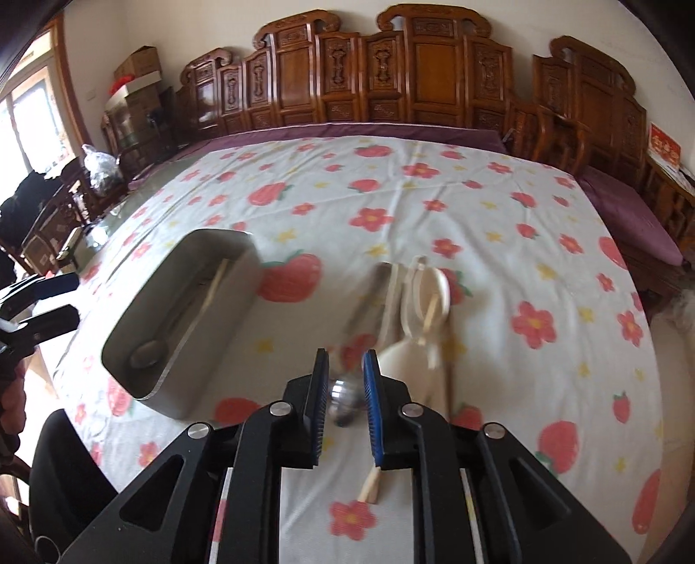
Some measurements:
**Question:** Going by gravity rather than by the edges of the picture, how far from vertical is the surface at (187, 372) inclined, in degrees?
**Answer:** About 2°

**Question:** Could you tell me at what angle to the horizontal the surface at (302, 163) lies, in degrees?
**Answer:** About 0°

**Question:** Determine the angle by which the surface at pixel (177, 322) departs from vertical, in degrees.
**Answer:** About 89°

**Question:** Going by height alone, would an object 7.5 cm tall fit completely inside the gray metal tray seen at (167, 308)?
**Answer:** No

